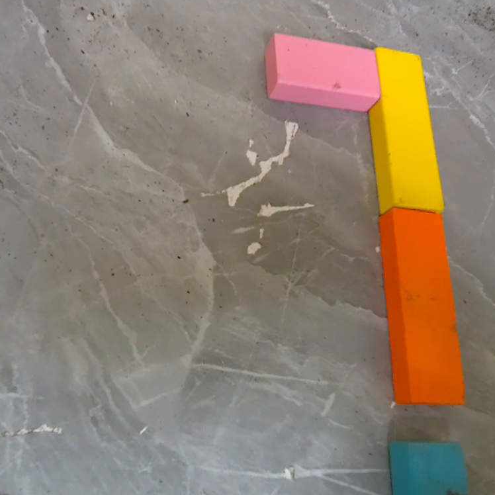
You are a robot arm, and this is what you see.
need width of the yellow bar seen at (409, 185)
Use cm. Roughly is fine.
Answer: 3 cm
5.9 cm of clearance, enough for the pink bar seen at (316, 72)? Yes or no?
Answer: Yes.
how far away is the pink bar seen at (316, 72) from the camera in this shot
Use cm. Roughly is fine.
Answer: I'd estimate 23 cm.
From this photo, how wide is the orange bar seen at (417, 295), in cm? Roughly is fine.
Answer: 3 cm, roughly.
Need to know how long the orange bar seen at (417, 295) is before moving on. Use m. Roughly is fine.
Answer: Around 0.09 m, longest side.
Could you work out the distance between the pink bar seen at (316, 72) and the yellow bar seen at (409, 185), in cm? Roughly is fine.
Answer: The distance is about 7 cm.
